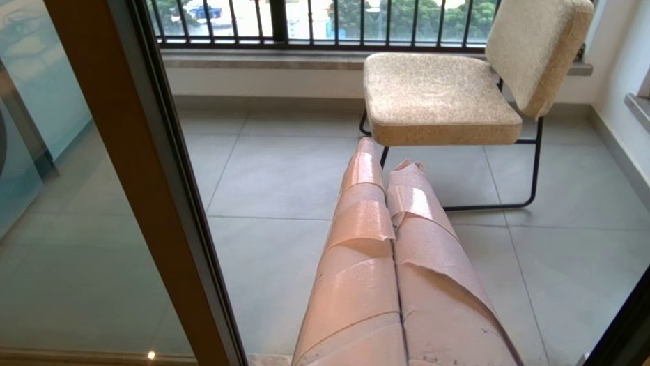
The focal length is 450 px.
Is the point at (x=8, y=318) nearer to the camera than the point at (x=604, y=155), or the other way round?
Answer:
point at (x=8, y=318)
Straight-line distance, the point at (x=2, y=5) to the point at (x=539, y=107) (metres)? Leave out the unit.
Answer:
1.45
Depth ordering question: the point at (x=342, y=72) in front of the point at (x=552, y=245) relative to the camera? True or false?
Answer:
False
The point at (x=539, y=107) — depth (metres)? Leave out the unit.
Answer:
1.51
